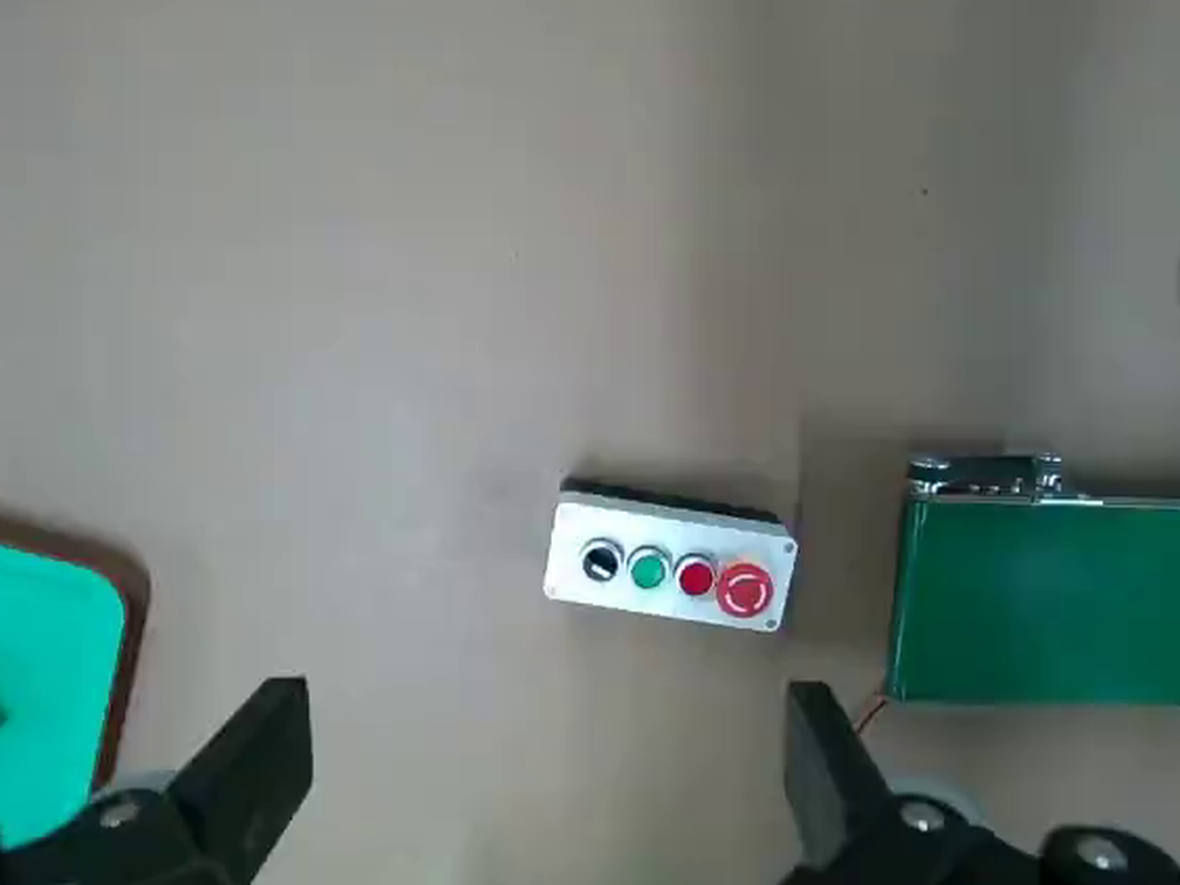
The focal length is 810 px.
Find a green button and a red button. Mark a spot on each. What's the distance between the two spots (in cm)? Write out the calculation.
Green button: pixel (646, 566), depth: about 55.5 cm
Red button: pixel (744, 585), depth: about 55.0 cm
Offset across the image: about 6.7 cm
Depth offset = 55.5 - 55.0 = 0.5 cm
Straight-line distance = sqrt(offset across the image^2 + depth offset^2) = sqrt(6.7^2 + 0.5^2) = 6.7 cm
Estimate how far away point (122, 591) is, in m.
0.605
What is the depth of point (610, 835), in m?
0.678
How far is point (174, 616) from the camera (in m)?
0.638
